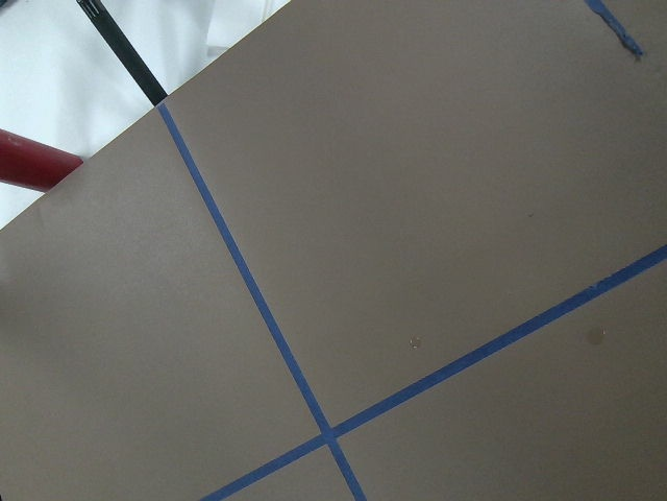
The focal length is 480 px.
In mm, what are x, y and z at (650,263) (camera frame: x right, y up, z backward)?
(254, -8, -388)

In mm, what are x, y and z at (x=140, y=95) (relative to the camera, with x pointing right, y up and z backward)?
(-271, 221, -678)

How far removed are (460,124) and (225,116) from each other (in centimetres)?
24.4

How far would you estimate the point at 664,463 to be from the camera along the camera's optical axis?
37.3 centimetres

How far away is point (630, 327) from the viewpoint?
1.275 feet

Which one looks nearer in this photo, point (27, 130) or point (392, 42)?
point (392, 42)

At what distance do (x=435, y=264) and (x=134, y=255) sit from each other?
32.7 cm

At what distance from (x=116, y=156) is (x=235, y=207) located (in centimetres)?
16.8

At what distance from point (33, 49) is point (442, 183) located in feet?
2.256

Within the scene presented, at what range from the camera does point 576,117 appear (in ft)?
1.358

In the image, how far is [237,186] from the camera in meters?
0.506

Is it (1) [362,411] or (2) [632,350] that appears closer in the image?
(2) [632,350]

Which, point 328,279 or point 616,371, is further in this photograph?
point 328,279

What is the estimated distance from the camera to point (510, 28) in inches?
17.21

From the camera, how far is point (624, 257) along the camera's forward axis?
0.394m

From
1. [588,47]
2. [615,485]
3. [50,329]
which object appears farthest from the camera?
[50,329]

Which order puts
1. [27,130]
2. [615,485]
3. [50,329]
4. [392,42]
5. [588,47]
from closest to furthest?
[615,485], [588,47], [392,42], [50,329], [27,130]

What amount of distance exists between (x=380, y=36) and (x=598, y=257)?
28.6 cm

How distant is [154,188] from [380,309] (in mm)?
285

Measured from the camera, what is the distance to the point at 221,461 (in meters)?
0.484

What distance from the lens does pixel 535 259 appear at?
0.414 metres

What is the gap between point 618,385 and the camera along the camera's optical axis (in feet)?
1.271

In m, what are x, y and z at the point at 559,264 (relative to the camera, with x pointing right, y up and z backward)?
(0.190, -0.009, -0.408)
